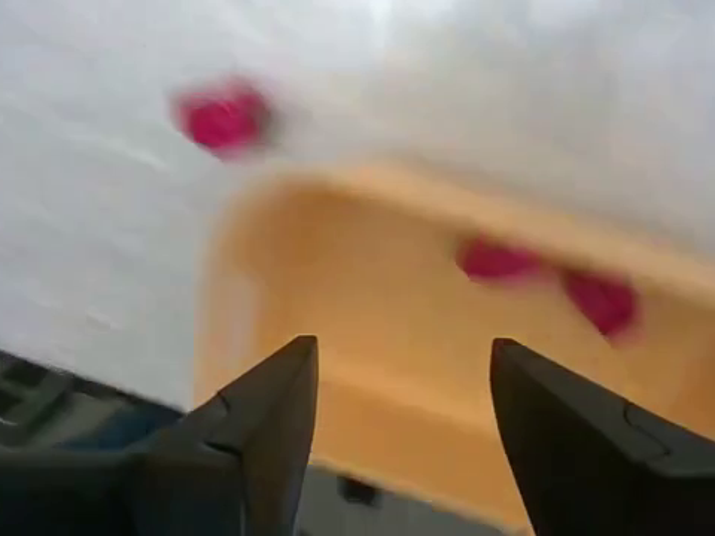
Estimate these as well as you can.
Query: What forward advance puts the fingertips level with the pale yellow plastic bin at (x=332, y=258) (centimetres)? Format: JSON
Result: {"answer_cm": 12.3}
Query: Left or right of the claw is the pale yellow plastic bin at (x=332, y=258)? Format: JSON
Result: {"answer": "left"}
